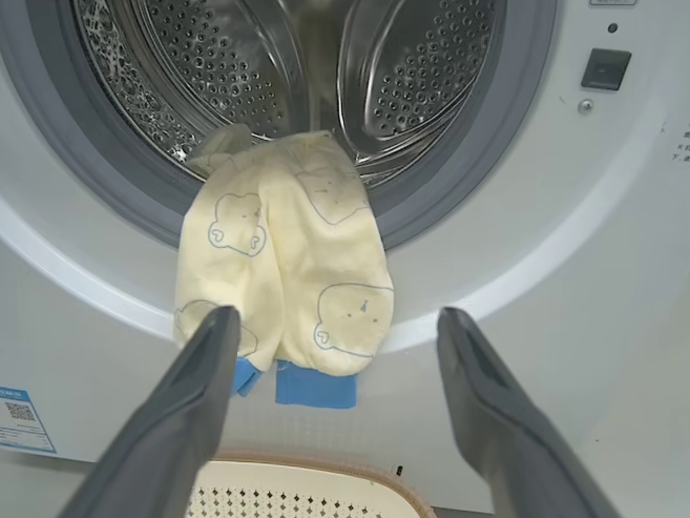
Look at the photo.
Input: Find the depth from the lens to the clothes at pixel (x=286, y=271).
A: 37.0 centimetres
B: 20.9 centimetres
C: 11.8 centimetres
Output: A
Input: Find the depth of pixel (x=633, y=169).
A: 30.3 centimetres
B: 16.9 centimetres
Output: A
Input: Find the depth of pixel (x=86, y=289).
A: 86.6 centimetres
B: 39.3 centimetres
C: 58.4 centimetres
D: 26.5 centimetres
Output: B
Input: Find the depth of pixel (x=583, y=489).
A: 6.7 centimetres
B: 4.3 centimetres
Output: A
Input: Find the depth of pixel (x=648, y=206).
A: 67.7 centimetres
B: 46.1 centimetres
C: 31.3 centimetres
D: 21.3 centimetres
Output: C
